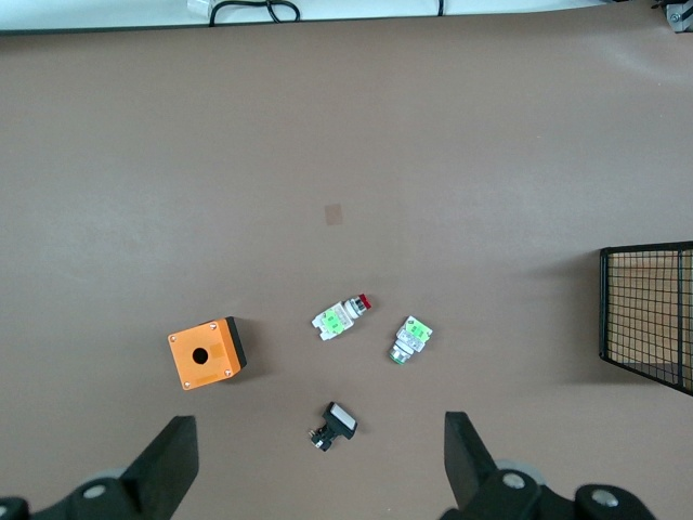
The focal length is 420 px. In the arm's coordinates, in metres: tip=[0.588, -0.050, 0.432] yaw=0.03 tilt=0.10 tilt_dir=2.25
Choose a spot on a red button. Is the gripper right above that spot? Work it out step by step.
Red button: pixel (341, 316)
Going straight down, the gripper lands at: (361, 306)
Offset right in the image ≈ -0.028 m
Offset up in the image ≈ -0.013 m
Image right, in the arm's axes = (cos(yaw), sin(yaw)) = (cos(0.03), sin(0.03)) = (1.000, 0.030)
Image up, in the arm's axes = (-sin(yaw), cos(yaw)) = (-0.030, 1.000)
Move = offset right × image right + offset up × image up = -0.028 × (1.000, 0.030) + (-0.013) × (-0.030, 1.000) = (-0.028, -0.014) m
Target = tip + move = (0.588, -0.050) + (-0.028, -0.014) = (0.560, -0.064) m
Distance to move = √((-0.028)² + (-0.014)²) = 0.031 m
Lined up (within 0.02 m)? 0.031 ≥ 0.02, so no
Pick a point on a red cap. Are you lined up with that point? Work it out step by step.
Red cap: pixel (365, 302)
Going straight down, the gripper lands at: (361, 306)
Offset right in the image ≈ 0.005 m
Offset up in the image ≈ 0.006 m
Image right, in the arm's axes = (cos(yaw), sin(yaw)) = (cos(0.03), sin(0.03)) = (1.000, 0.030)
Image up, in the arm's axes = (-sin(yaw), cos(yaw)) = (-0.030, 1.000)
Move = offset right × image right + offset up × image up = 0.005 × (1.000, 0.030) + 0.006 × (-0.030, 1.000) = (0.005, 0.006) m
Target = tip + move = (0.588, -0.050) + (0.005, 0.006) = (0.593, -0.044) m
Distance to move = √(0.005² + 0.006²) = 0.008 m
Lined up (within 0.02 m)? 0.008 < 0.02, so yes
